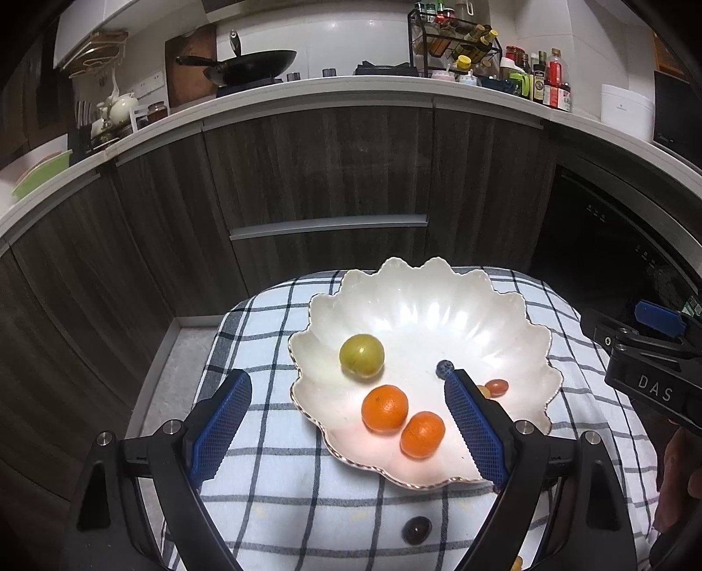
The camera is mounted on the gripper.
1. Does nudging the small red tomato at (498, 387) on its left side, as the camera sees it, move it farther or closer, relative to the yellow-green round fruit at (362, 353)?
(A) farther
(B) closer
A
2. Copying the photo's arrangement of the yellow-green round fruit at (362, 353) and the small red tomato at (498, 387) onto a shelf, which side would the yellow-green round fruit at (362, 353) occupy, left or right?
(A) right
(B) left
B
